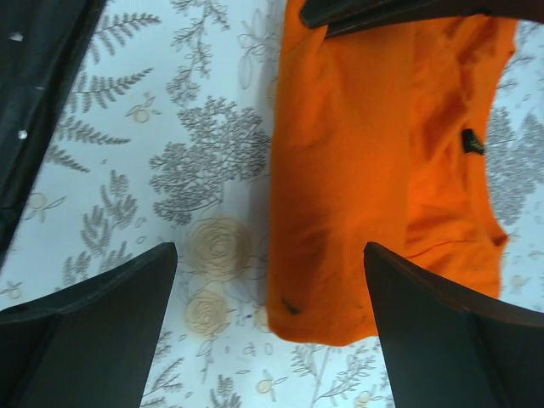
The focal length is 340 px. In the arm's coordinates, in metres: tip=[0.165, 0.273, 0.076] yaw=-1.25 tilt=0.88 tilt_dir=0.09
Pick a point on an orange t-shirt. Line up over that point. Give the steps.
Orange t-shirt: at (376, 105)
Where the gripper would land: (243, 235)
Error right in the image ≈ 0.065 m
Error up in the image ≈ 0.074 m
Image right, in the arm's axes = (cos(yaw), sin(yaw)) = (cos(-1.25), sin(-1.25)) = (0.315, -0.949)
Image up, in the arm's axes = (-sin(yaw), cos(yaw)) = (0.949, 0.315)
Move = error right × image right + error up × image up = 0.065 × (0.315, -0.949) + 0.074 × (0.949, 0.315) = (0.091, -0.038) m
Target = tip + move = (0.165, 0.273) + (0.091, -0.038) = (0.256, 0.235) m
Distance to move = √(0.091² + (-0.038)²) = 0.099 m
Lined up to begin with (within 0.02 m)? 0.099 ≥ 0.02, so no
